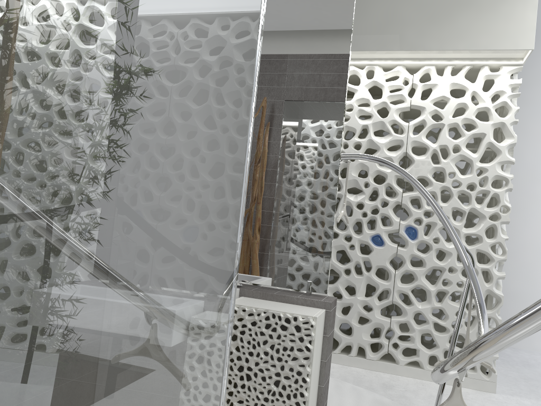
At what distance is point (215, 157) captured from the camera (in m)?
0.90

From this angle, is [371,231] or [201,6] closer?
[201,6]

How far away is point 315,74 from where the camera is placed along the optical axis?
8.97ft

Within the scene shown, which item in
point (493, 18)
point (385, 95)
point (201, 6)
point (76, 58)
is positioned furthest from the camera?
point (385, 95)

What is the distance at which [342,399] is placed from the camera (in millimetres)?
3428

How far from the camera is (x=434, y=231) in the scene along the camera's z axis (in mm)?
4612

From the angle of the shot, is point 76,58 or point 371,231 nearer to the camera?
point 76,58

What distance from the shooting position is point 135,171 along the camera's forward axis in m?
0.65

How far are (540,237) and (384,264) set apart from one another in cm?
300

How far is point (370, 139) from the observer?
4.85 meters

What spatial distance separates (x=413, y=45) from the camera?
4387 millimetres

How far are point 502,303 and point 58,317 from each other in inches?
183

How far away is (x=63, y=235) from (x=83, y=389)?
203 mm

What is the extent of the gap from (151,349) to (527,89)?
7.14 meters

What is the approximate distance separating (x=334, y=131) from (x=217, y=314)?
188 centimetres

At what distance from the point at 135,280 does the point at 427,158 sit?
441cm

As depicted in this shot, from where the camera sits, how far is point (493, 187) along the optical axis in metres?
4.89

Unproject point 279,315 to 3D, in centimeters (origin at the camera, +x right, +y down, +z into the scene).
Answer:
(5, 55, 231)

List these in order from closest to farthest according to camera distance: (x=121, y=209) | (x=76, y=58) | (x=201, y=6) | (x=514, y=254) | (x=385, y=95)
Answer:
1. (x=76, y=58)
2. (x=121, y=209)
3. (x=201, y=6)
4. (x=385, y=95)
5. (x=514, y=254)

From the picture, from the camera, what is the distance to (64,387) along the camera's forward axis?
0.55 metres

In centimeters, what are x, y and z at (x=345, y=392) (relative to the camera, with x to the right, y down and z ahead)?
(57, 145, 358)

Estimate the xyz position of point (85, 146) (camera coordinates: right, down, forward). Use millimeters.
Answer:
(-215, -65, 544)

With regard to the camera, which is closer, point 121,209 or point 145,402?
point 121,209
